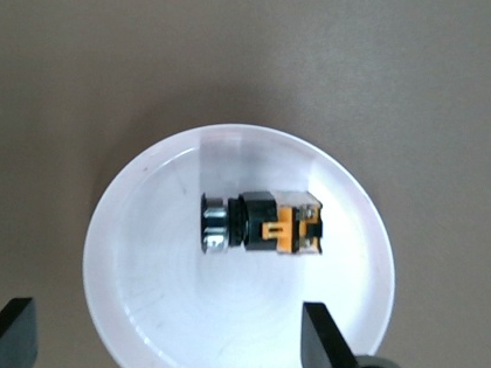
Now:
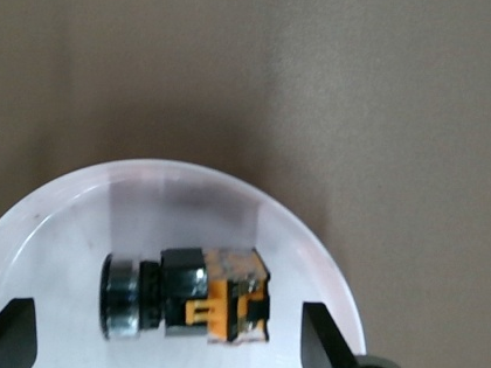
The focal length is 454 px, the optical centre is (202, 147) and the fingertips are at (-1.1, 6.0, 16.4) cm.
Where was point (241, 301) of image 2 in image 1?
[302, 224]
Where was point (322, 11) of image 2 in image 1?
[359, 13]
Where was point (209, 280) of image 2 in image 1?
[278, 208]
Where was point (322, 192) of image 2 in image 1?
[360, 149]
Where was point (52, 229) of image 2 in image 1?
[156, 180]
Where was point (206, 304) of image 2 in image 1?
[276, 225]
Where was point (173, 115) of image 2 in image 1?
[246, 92]
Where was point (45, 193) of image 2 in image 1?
[153, 151]
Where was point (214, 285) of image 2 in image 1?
[282, 212]
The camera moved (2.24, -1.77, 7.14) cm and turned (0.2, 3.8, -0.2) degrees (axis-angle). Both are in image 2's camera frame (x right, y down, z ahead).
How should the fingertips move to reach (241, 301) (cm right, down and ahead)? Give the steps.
Same point in image 1: (302, 224)
Lens distortion: small
With the camera's turn undone = (302, 224) rotated by (-0.2, -3.8, 0.2) degrees = (271, 225)
Shift in y = 225 - 301 = -76 px
Pixels from centre = 225 - 147 = 78 px
Depth = (focal length * move down - pixels from centre * move ahead) / shift = (454 * (-1.77) - 78 * 7.14) / (-76) = (-803.58 - 556.92) / (-76) = -1360.5 / (-76) = 17.9 cm
Right of the camera = (x - centre x) * depth / focal length = (241 - 202) * 17.9 / 454 = 1.5 cm
Down from the camera = (y - centre y) * depth / focal length = (301 - 147) * 17.9 / 454 = 6.1 cm
Offset = (right, down, depth) - fingertips = (1.5, 6.1, 17.9) - (-1.1, 6.0, 16.4) = (2.6, 0.1, 1.5) cm
Between the fingers? maybe
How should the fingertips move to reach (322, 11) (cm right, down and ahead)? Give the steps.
Same point in image 1: (359, 13)
Lens distortion: small
With the camera's turn undone = (359, 13) rotated by (-0.2, -3.8, 0.2) degrees = (326, 18)
Shift in y = 18 - 11 = 7 px, too small to triangulate
Depth by eye ≈ 19.6 cm
Right of the camera = (x - centre x) * depth / focal length = (322 - 202) * 19.6 / 454 = 5.2 cm
Down from the camera = (y - centre y) * depth / focal length = (11 - 147) * 19.6 / 454 = -5.9 cm
Offset = (right, down, depth) - fingertips = (5.2, -5.9, 19.6) - (-1.1, 6.0, 16.4) = (6.3, -11.9, 3.2) cm
Between the fingers? no
